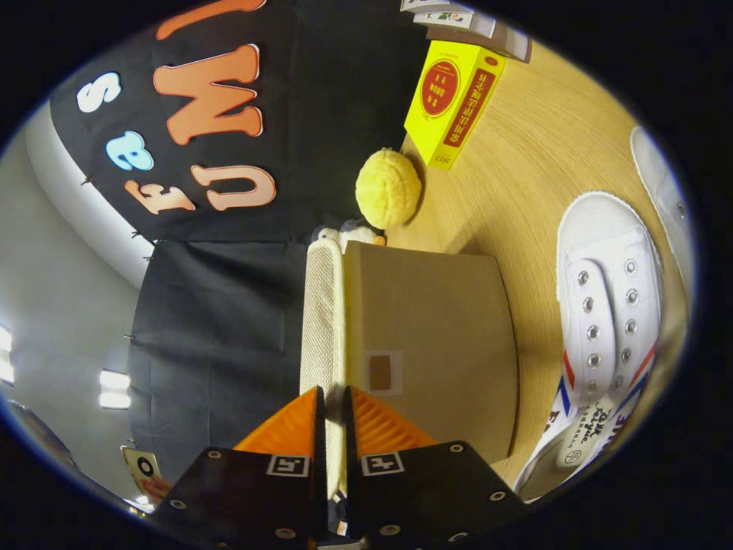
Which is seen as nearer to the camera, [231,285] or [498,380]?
[498,380]

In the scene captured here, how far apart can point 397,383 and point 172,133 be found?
89.0cm

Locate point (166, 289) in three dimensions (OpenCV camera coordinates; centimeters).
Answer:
(-98.7, 7.5, 95.4)

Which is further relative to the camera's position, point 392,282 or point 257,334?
point 257,334

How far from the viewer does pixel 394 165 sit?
0.420m

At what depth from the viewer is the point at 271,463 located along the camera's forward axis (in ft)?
0.179

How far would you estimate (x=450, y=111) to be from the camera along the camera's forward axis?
0.252 meters

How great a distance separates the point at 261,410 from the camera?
2.782ft

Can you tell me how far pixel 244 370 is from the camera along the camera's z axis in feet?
2.960

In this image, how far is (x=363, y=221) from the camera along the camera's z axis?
0.681 m

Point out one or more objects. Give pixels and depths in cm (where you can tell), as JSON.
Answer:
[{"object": "knobbly yellow ball", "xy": [389, 188], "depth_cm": 42.4}, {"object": "yellow carton", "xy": [452, 103]}, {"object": "wooden worktop", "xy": [521, 176], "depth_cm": 20.5}, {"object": "storage box", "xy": [437, 344], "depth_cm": 18.5}]

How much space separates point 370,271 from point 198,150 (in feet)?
2.562

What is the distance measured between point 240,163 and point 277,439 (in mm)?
851

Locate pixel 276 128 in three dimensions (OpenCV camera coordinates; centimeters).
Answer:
(-23.2, -47.5, 55.4)

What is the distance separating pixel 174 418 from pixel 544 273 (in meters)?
1.383

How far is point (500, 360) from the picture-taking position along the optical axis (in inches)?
7.60

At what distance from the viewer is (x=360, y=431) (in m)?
0.089

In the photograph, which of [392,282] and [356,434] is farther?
[392,282]
